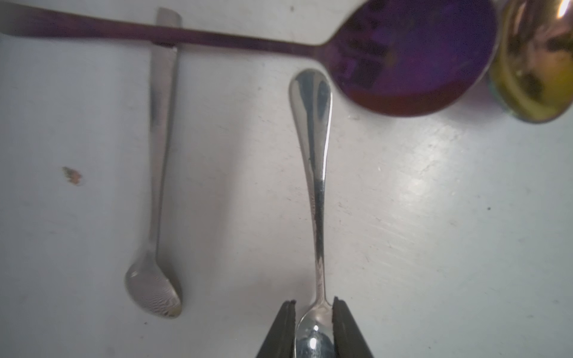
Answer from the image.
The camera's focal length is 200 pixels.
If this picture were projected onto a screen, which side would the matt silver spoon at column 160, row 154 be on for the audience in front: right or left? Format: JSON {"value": "left"}
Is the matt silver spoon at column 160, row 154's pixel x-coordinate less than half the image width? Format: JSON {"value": "yes"}
